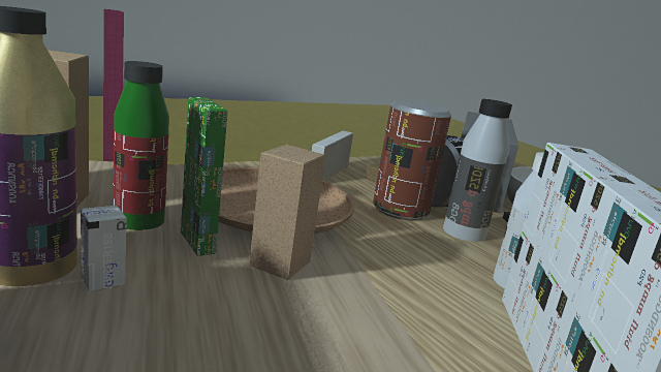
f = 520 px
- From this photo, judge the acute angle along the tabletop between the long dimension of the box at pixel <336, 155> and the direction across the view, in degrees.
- 69 deg
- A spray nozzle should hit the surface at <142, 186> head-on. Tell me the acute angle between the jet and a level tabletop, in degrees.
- 0 deg
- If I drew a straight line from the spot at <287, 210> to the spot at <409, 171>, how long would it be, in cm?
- 19.8cm
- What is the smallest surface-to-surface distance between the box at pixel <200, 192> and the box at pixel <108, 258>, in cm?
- 6.3cm
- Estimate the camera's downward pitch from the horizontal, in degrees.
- 19 deg
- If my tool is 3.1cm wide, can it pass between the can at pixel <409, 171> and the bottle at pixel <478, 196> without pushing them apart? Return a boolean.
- false
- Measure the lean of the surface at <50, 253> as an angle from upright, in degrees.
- 0 deg
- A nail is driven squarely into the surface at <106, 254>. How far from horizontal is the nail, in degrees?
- 0 deg
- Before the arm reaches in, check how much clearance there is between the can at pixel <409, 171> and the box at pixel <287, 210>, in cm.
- 15.5cm
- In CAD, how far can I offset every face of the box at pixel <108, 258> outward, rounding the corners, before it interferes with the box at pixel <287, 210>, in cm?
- 9.6cm
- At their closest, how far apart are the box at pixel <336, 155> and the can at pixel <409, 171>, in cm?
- 7.5cm
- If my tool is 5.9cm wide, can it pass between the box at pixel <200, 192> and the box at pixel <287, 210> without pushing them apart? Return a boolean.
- false
